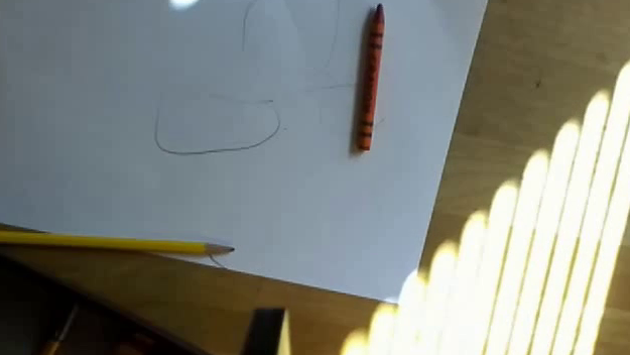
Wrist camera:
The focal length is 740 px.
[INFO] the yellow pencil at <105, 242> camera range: 446 mm.
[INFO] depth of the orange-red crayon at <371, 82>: 453 mm.
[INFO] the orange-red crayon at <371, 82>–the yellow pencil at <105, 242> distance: 186 mm.
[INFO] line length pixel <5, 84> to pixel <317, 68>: 179 mm.
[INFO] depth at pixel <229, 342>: 461 mm.
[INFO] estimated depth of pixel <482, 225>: 474 mm.
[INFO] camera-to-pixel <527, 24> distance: 465 mm.
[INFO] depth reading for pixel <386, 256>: 469 mm.
